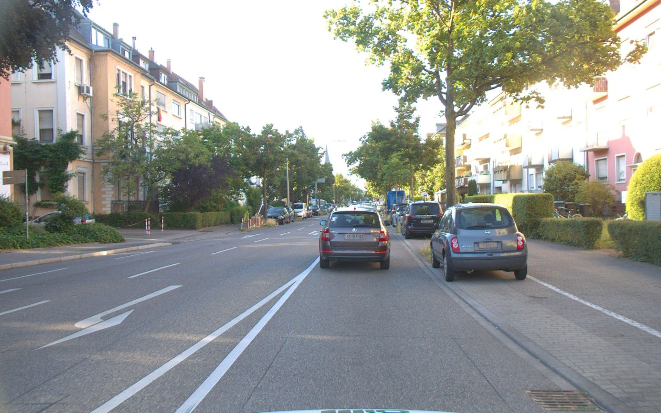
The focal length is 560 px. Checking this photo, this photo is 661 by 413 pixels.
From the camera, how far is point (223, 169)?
38753 millimetres

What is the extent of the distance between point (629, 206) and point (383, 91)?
40.9ft

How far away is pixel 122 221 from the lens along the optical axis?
38.1 meters

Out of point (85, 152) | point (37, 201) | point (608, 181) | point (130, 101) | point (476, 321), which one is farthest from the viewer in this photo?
point (130, 101)

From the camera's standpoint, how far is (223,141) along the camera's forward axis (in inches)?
1729

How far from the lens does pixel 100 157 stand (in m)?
38.5

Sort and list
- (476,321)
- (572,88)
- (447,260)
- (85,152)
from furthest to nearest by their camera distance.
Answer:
(85,152) > (572,88) > (447,260) > (476,321)

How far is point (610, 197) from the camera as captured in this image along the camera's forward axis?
2994 centimetres

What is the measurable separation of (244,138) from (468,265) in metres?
35.5

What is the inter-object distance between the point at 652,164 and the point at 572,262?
12.2 metres

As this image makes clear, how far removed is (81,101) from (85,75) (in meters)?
1.89

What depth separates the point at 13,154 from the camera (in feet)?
98.5

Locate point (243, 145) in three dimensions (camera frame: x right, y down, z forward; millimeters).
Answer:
(-7726, -4637, 46450)

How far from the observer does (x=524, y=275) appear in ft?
36.8

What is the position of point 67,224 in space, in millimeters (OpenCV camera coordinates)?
(-12000, 894, 24868)

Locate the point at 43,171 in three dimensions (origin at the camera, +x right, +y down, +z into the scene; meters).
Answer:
(-18.72, -1.93, 35.55)

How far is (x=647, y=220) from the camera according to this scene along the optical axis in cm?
1355

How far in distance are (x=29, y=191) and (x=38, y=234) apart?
14.0 m

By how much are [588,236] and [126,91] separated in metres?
35.5

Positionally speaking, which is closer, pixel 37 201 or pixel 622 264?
pixel 622 264

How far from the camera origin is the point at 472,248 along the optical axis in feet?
36.2

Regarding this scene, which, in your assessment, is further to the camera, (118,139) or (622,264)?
(118,139)

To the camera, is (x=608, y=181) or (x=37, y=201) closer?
(x=608, y=181)
